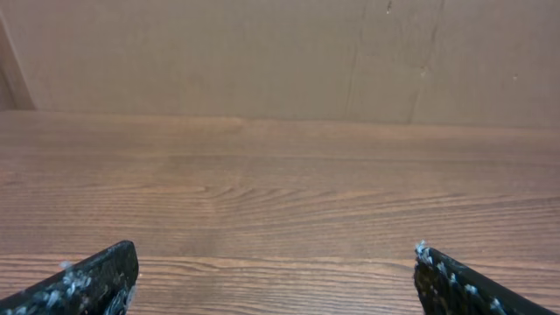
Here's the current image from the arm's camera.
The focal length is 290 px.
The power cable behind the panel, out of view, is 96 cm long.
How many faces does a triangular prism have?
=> A triangular prism has five faces.
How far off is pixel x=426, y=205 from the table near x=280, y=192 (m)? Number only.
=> 0.202
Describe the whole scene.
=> A bare brown wood-grain surface stretches across most of the view, with a plain tan upright panel behind it. Two dark, speckled gripper fingers poke in from the lower left and lower right corners. Nothing is lying on the surface between them.
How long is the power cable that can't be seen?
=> The power cable is 96 cm long.
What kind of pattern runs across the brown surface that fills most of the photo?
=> It has a wood grain pattern of darker and lighter streaks running roughly from side to side.
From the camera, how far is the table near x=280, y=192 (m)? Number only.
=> 0.399
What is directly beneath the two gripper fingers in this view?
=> A wooden surface
